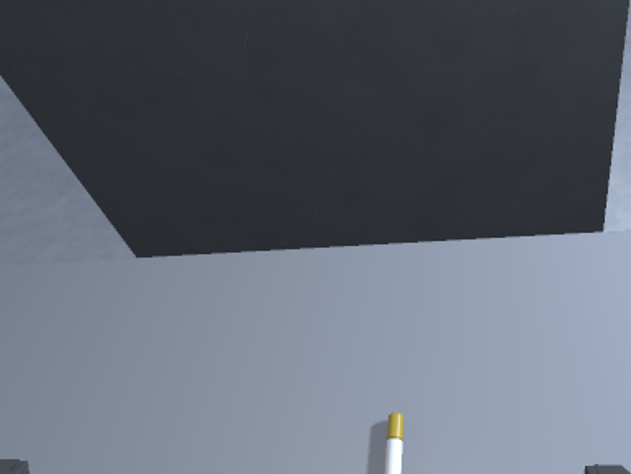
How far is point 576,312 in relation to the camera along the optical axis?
31.5cm

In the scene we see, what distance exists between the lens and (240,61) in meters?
0.686

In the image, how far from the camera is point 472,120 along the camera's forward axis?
69.3 centimetres

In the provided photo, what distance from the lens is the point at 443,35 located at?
610mm

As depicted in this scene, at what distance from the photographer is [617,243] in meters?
0.335

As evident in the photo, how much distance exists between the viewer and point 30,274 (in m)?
0.458

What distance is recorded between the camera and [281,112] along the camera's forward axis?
735 mm

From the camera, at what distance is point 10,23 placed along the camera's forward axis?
0.702 meters

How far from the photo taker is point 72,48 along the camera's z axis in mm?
714
